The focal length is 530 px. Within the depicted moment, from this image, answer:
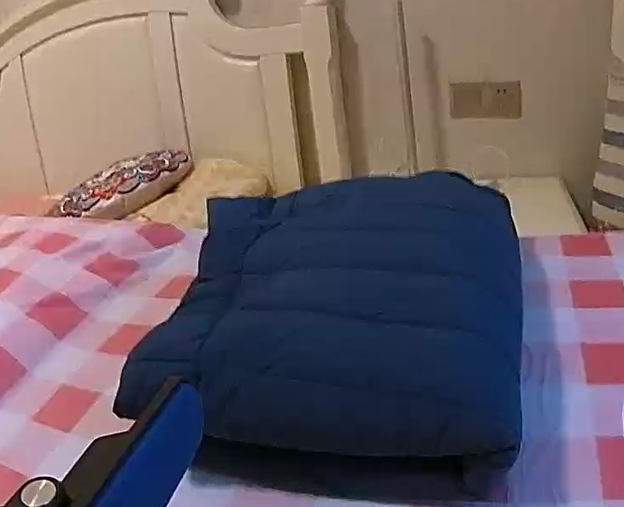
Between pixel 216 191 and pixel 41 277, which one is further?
pixel 216 191

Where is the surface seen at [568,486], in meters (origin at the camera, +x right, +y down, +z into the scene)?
(0.143, 0.138, 0.260)

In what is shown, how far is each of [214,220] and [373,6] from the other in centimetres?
88.6

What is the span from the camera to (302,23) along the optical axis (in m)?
1.13

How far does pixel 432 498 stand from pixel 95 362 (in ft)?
1.14

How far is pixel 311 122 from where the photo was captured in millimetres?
1251

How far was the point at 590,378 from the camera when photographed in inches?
13.30

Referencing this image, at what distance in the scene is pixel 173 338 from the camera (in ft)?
1.07

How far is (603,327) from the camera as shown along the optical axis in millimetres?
389

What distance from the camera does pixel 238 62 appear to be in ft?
4.03

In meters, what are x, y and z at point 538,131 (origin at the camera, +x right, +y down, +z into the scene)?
(0.514, -0.284, 1.120)

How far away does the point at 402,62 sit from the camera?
1153mm

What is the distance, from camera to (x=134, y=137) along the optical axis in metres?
1.40

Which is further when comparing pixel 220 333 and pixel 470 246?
pixel 470 246

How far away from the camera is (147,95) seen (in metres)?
1.34

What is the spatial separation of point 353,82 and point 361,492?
3.482 feet

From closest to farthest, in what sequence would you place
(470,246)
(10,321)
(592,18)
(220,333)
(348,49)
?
(220,333), (470,246), (10,321), (592,18), (348,49)

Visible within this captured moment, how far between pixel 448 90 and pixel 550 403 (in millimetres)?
962

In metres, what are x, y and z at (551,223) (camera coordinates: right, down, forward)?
(0.447, -0.056, 0.922)

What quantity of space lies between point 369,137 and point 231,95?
361 millimetres

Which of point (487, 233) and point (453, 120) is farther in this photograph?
point (453, 120)

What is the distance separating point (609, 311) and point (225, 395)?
0.33 metres

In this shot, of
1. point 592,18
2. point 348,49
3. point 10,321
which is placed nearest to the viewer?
point 10,321
